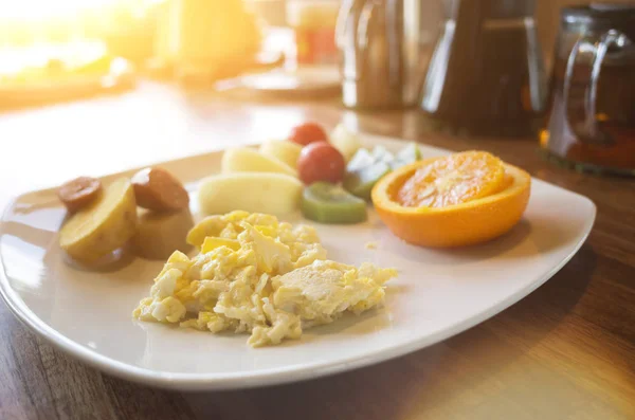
depth reading for the orange peel:
43 centimetres
depth reading for the browned potato slice @ 102,223:
44 centimetres
distance from camera to the scrambled egg:
39 centimetres
greater camera distance (the point at 340,304, the cherry tomato @ 321,163):
the cherry tomato @ 321,163
estimated 3D distance, the orange peel @ 456,215 to the scrambled egg @ 258,281:
10 centimetres
camera depth of the point at 474,15:
63 centimetres
